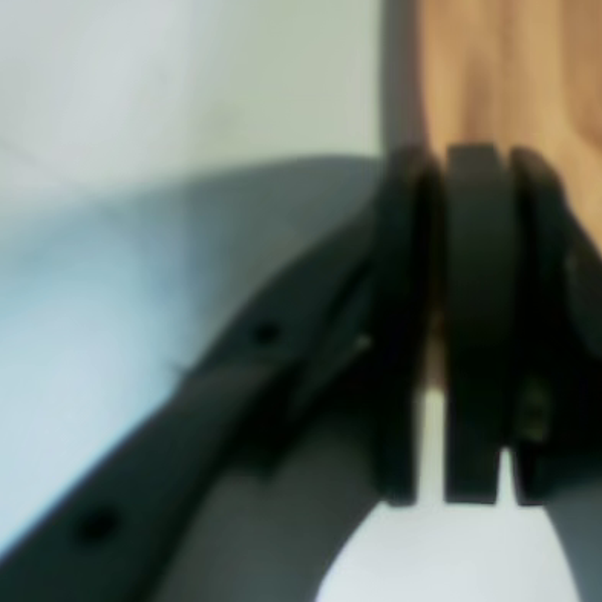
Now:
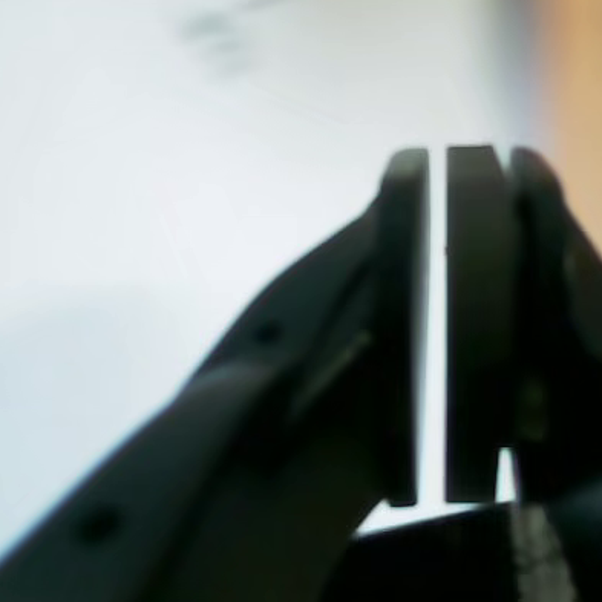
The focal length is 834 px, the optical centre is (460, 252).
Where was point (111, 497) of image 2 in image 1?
on the gripper
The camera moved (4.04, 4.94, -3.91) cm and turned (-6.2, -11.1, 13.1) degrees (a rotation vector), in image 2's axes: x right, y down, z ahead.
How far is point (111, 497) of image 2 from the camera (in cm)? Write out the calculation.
Match in image 1: it moves with the camera, so can't triangulate
Depth ≈ 6.4 cm
